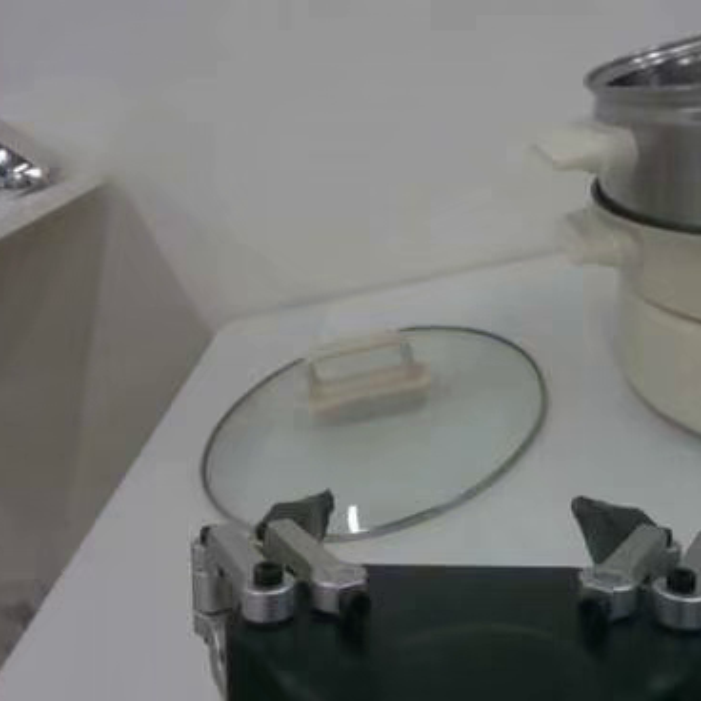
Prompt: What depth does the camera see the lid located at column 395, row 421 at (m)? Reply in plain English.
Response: The lid located at column 395, row 421 sits 0.493 metres from the camera.

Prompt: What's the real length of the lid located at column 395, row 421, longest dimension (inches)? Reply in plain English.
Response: The real-world length of the lid located at column 395, row 421 comes to approximately 10.8 inches.

